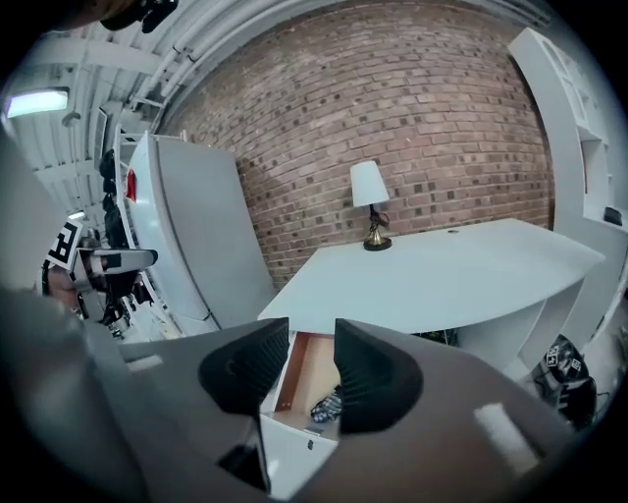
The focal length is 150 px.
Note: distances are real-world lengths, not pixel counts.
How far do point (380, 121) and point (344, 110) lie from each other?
188mm

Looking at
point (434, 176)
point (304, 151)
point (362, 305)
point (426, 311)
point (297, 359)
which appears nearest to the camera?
point (426, 311)

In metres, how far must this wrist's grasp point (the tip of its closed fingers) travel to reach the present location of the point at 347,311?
0.271

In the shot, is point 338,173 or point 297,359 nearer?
point 297,359

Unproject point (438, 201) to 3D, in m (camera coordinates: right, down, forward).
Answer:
(0.638, -0.225, 0.606)

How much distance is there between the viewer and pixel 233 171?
2.632 feet

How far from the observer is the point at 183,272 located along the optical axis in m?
0.485

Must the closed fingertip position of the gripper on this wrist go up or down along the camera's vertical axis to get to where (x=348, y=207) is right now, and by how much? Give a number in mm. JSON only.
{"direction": "up", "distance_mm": 259}

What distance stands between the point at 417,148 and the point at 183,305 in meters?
1.346

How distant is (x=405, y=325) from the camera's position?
245 millimetres

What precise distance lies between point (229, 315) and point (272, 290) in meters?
0.398

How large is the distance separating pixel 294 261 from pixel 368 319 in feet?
2.420

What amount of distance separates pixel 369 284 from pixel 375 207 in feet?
1.537

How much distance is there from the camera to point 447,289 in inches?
11.10

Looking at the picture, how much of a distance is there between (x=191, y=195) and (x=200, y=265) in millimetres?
320

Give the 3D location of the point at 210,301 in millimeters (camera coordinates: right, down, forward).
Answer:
(-452, 244, 569)

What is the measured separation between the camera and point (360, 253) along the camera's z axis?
0.649 metres

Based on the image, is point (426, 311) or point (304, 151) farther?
point (304, 151)

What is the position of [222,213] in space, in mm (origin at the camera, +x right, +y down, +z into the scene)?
(-472, -172, 709)

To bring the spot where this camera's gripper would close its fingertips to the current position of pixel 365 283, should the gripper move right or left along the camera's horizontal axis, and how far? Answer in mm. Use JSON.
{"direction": "right", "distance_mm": 168}

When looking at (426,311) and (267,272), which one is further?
(267,272)

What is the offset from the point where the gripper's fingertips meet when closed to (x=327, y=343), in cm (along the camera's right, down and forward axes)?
(6.2, 29.4, 37.2)

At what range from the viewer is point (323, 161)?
0.731 m

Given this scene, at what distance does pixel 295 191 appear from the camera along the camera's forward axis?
833 millimetres

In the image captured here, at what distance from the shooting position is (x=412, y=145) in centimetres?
56.4

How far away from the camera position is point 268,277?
100.3cm

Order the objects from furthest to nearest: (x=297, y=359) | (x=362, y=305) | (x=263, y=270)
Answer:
1. (x=263, y=270)
2. (x=297, y=359)
3. (x=362, y=305)
